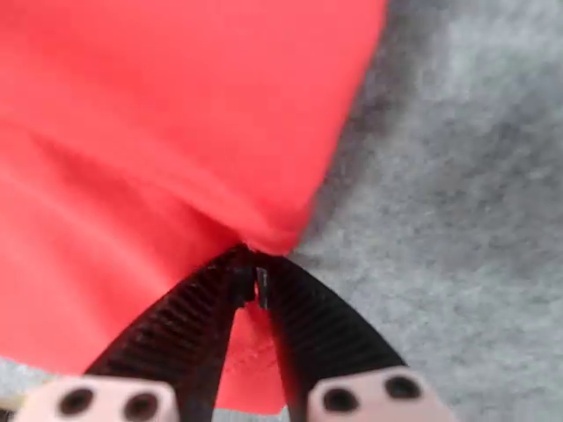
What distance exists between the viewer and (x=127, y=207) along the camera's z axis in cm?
11.5

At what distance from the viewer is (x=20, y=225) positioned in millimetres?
122

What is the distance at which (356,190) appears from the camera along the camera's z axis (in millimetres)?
101

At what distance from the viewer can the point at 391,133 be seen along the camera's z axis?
0.298 feet

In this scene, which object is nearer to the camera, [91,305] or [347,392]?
[347,392]

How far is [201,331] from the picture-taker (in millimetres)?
93

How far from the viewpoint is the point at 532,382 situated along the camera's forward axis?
0.139 meters

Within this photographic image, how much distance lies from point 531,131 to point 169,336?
0.300 feet

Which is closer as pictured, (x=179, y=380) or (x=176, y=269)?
(x=179, y=380)

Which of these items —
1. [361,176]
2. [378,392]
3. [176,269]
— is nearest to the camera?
[378,392]

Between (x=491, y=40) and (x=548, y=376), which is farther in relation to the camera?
(x=548, y=376)

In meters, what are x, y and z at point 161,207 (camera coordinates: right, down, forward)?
(-0.033, 0.000, 0.116)

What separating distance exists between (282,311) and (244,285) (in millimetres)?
19

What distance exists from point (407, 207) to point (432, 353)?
64 millimetres

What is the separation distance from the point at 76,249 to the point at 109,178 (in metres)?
0.031

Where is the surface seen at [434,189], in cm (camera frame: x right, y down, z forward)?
(3.9, -0.4, 9.8)

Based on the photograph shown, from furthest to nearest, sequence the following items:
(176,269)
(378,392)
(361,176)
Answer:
(176,269) > (361,176) > (378,392)

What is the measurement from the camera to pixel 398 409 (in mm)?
72

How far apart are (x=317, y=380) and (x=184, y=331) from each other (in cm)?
3.2

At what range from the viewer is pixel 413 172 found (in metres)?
0.096

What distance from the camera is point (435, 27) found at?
0.076 metres

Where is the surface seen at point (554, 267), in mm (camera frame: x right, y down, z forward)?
(74, 16, 107)

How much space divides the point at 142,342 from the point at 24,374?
143 mm
